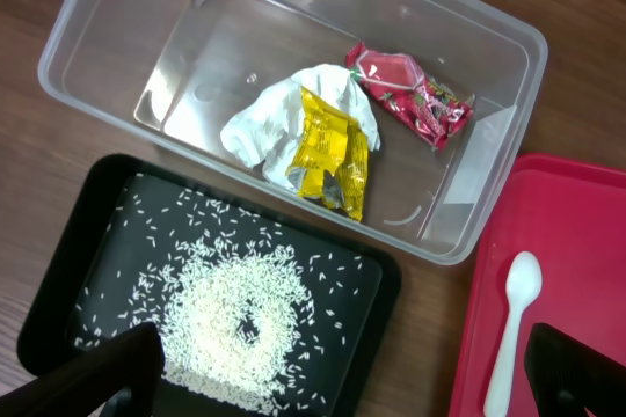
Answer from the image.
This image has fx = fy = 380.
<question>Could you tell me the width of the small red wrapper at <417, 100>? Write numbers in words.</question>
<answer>Five centimetres</answer>
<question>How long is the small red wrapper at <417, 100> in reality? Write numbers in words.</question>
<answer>Twelve centimetres</answer>
